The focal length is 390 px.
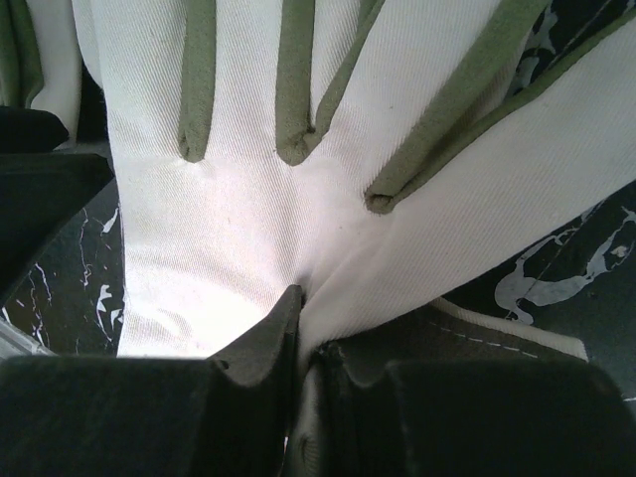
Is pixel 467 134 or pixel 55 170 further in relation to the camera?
pixel 55 170

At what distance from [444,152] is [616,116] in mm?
35

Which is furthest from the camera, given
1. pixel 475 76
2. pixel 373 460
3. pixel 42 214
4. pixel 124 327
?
pixel 124 327

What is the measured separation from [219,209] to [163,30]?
57mm

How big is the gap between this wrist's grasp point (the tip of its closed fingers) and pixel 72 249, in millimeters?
148

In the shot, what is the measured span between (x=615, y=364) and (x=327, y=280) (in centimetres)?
9.3

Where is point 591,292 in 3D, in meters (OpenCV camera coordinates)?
(0.082, 0.015, 0.115)

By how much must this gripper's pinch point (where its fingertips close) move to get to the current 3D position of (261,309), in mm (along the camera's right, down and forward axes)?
(-20, 7, 8)

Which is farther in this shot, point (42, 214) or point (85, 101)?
point (85, 101)

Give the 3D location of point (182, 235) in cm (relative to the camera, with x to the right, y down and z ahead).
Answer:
(-5.2, -0.3, 14.9)

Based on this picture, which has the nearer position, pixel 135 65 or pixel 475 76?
pixel 475 76

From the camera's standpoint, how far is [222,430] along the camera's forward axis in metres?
0.031

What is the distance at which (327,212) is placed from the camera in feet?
0.403

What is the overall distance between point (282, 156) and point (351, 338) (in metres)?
0.060

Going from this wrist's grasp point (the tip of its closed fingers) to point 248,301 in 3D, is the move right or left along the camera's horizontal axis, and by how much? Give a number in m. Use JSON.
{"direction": "left", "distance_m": 0.026}

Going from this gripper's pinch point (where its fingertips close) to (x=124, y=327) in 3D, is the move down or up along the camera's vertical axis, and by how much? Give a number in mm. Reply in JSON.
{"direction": "down", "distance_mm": 22}

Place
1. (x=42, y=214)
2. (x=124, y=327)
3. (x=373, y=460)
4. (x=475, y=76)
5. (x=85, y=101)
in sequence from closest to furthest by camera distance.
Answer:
1. (x=373, y=460)
2. (x=475, y=76)
3. (x=42, y=214)
4. (x=85, y=101)
5. (x=124, y=327)

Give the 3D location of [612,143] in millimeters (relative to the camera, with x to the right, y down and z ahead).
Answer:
(62, -21, 81)

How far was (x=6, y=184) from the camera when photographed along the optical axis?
0.119m

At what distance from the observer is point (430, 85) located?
0.091 meters

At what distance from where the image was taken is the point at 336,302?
103mm

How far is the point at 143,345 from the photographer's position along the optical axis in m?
0.188

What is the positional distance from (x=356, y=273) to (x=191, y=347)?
0.362ft

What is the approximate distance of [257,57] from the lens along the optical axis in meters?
0.110

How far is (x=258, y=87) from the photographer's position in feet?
0.371

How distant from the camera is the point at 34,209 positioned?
0.427 feet

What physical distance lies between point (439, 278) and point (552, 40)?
0.068m
